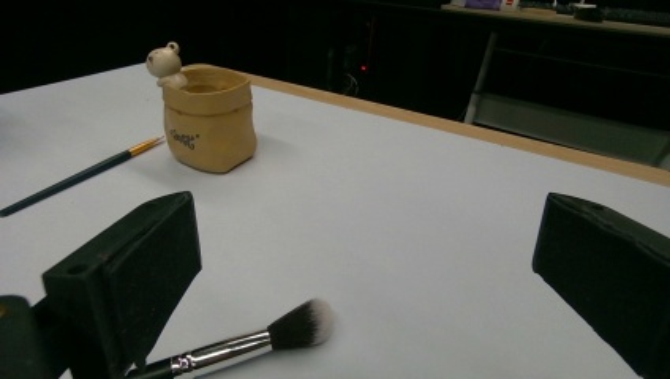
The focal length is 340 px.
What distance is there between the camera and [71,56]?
114.3 cm

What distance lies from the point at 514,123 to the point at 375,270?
63.27 inches

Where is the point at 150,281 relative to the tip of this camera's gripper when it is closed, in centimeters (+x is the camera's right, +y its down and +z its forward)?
(-4.5, 1.2, -4.6)

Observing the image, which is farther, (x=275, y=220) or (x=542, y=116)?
(x=542, y=116)

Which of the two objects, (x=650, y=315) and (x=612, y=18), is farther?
(x=612, y=18)

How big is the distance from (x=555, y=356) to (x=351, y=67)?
1998mm

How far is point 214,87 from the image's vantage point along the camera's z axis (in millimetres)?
332

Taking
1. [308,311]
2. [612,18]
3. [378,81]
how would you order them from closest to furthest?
[308,311], [612,18], [378,81]

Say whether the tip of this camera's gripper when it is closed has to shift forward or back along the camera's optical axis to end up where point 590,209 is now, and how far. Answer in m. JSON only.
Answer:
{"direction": "back", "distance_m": 0.035}

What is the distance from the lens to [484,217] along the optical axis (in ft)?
0.913

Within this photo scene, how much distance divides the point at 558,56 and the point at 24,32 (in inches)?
73.86

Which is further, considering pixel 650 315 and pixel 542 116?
pixel 542 116

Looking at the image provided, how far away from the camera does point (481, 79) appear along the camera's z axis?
1.510 m

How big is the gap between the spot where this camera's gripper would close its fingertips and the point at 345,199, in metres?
0.178

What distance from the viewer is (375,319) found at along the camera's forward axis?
19.4 cm

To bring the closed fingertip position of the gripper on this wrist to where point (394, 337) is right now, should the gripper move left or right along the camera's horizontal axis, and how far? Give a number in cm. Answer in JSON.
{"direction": "right", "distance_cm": 2.4}

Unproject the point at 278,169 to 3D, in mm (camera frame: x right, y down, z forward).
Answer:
(-52, -19, 326)

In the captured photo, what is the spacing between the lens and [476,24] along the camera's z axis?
3.210 ft

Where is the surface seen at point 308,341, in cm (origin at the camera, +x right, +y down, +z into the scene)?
(-1.3, 7.6, 17.0)

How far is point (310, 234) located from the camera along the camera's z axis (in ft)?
0.827

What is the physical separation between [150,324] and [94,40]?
1.474 meters

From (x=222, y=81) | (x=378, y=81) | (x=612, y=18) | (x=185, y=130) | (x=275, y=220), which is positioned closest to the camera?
(x=275, y=220)

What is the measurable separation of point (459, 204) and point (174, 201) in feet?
0.843

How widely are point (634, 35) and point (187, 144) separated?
106.9 centimetres

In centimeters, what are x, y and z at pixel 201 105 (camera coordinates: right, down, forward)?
(-10.7, -6.8, 27.6)

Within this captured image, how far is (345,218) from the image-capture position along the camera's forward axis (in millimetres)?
269

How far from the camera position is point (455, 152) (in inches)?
14.66
